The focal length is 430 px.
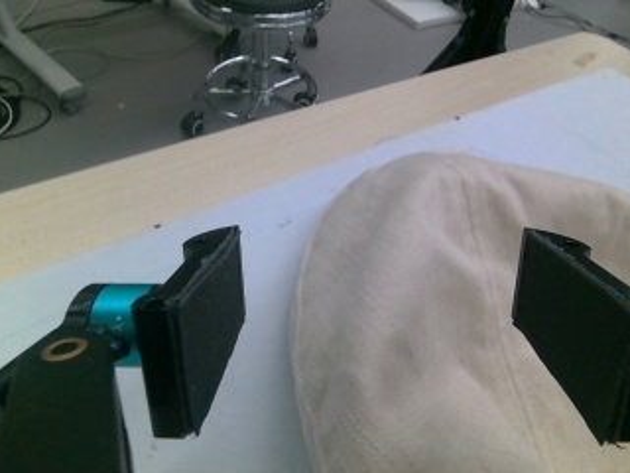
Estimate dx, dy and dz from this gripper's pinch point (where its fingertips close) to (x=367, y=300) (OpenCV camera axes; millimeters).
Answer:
(-1, 11, 9)

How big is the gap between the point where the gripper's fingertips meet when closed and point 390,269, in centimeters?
1.7

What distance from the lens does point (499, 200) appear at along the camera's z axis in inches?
6.30

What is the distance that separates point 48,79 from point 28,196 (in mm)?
1262

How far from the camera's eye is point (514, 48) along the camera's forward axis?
1.841 m

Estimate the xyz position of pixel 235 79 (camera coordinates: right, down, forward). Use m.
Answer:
(-0.230, -0.457, 1.259)

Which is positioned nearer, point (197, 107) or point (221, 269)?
point (221, 269)

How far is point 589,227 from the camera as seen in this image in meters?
0.162

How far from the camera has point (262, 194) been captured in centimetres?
22.3

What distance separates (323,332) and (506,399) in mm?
72

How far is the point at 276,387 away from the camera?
16.1cm

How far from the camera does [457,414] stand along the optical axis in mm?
111

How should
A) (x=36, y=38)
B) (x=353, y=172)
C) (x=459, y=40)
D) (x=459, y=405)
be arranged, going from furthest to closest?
(x=36, y=38) > (x=459, y=40) > (x=353, y=172) > (x=459, y=405)

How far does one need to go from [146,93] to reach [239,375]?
54.46 inches

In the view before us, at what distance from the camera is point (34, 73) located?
1299 millimetres

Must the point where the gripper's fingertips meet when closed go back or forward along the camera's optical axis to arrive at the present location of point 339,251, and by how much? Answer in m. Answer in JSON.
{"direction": "forward", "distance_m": 0.042}

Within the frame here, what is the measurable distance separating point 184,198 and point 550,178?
7.17 inches

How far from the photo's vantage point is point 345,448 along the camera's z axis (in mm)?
97

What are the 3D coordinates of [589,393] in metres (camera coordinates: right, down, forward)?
(0.050, 0.029, 0.075)

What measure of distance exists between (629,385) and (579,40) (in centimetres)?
49.6

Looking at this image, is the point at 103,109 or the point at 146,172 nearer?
the point at 146,172

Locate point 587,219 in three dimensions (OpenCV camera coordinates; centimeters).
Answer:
(10.8, -0.7, 16.2)

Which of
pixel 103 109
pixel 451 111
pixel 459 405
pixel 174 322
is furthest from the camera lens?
pixel 103 109

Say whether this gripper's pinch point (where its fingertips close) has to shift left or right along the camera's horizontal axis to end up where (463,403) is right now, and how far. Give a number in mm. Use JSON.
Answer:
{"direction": "right", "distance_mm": 26}

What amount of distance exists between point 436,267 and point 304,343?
0.048m

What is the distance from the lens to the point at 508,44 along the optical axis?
185.6cm

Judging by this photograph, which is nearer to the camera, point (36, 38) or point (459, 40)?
point (459, 40)
